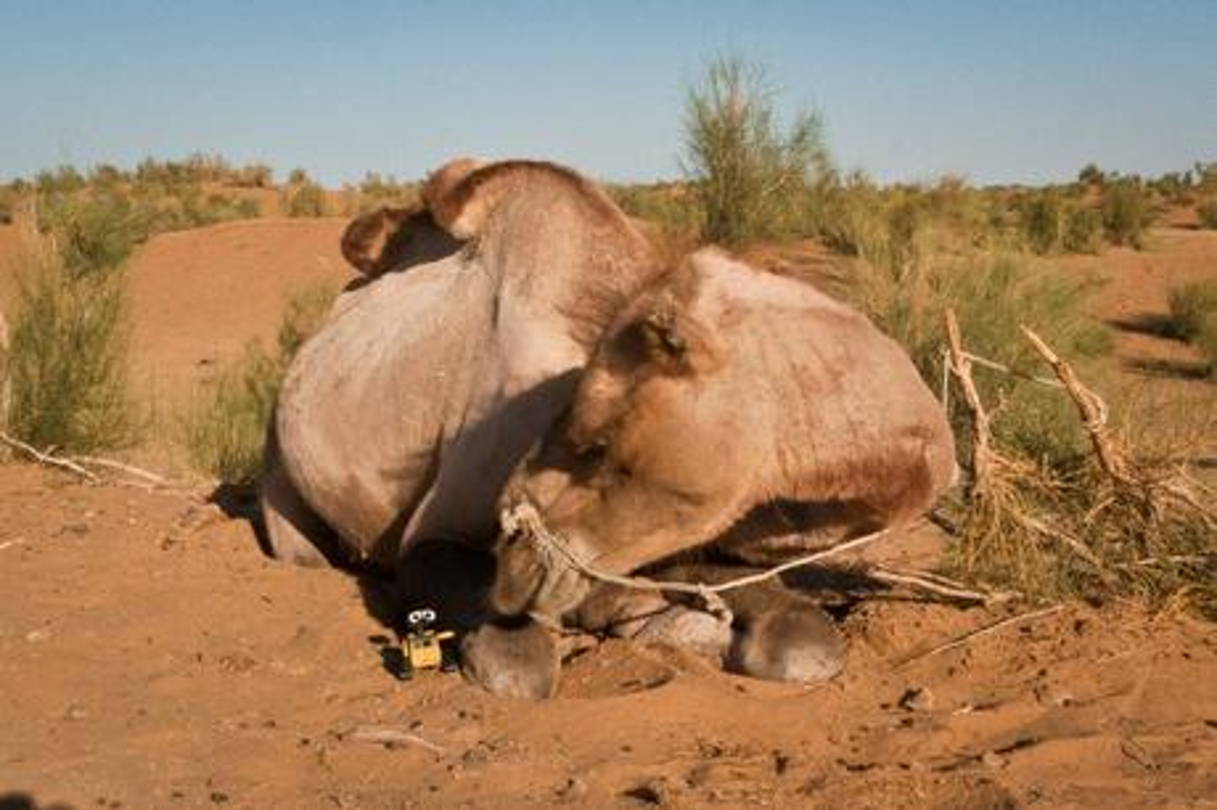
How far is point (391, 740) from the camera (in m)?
4.418
